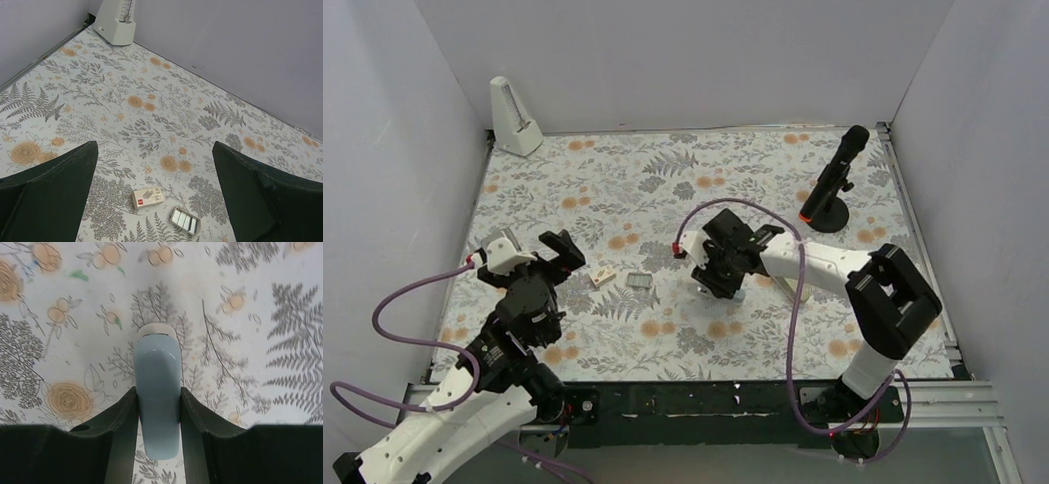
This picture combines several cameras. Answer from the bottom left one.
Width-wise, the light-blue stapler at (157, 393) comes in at 27 mm.
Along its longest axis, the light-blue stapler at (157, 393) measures 101 mm.
